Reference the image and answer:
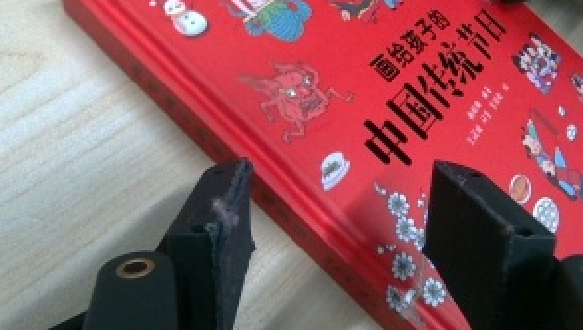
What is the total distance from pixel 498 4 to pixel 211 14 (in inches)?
5.49

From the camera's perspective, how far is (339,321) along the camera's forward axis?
0.354 ft

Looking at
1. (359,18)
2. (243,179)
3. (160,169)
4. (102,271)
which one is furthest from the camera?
(359,18)

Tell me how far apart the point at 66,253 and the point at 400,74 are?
11.1 centimetres

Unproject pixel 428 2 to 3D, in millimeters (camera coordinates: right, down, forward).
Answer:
(55, -65, 172)

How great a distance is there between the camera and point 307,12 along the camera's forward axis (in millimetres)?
141

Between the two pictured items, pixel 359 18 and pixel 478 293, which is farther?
pixel 359 18

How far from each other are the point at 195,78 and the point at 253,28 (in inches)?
1.09

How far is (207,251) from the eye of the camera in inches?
2.58

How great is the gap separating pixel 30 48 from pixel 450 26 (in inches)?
5.71

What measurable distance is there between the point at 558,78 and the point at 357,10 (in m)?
0.099

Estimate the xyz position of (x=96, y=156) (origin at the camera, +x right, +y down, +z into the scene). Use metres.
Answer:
(-0.047, -0.002, 0.105)

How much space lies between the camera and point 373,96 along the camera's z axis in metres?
0.135

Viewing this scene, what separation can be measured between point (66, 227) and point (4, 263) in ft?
0.042

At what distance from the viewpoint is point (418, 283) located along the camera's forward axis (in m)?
0.109

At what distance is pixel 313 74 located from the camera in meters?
0.130

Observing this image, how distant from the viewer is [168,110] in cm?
11.6

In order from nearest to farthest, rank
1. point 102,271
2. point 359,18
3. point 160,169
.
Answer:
point 102,271
point 160,169
point 359,18

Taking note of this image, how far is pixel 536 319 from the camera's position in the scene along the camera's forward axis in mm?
69

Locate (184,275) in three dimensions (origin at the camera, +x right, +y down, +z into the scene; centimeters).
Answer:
(-1.6, 1.7, 6.7)

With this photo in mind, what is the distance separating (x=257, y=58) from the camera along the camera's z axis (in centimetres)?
12.4

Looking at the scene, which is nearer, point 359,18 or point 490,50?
point 359,18
